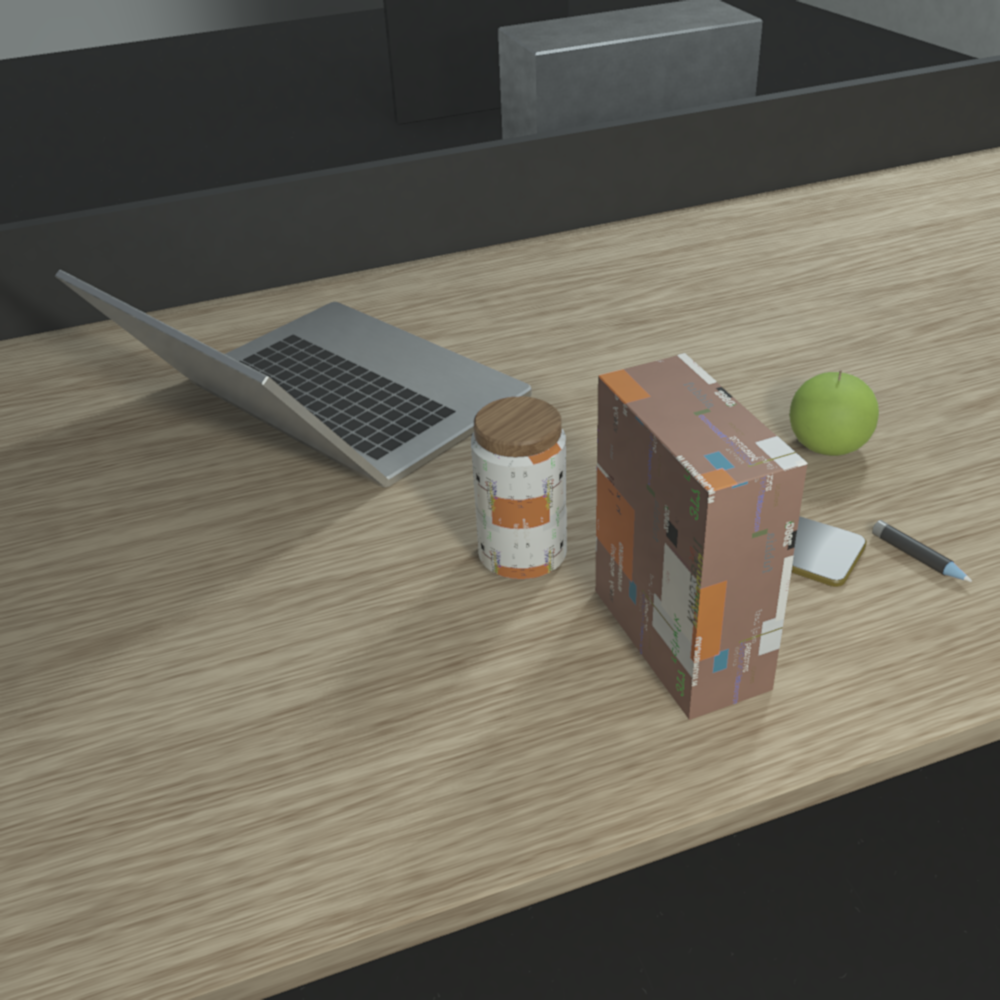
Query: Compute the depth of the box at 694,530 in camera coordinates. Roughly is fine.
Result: 29 inches, roughly.
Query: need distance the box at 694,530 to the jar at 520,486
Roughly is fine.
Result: I'd say 8 inches.
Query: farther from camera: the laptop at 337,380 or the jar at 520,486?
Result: The laptop.
